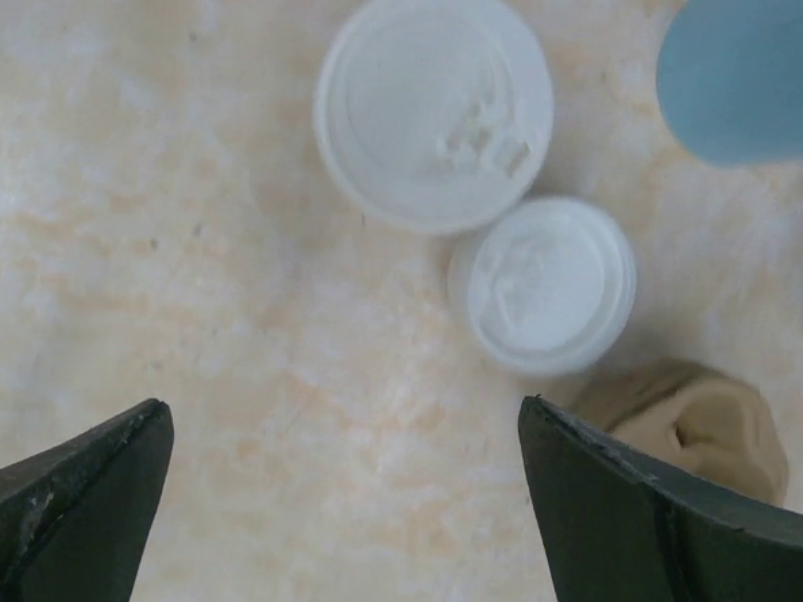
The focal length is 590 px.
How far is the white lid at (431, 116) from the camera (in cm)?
22.2
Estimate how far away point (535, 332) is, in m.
0.315
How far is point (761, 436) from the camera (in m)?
0.296
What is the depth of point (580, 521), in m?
0.110
